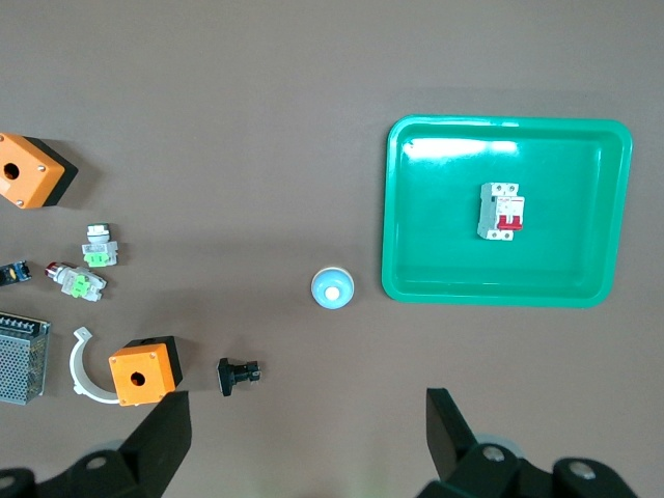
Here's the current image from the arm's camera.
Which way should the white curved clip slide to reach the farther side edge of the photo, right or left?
right
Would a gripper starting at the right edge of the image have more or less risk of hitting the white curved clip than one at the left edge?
less
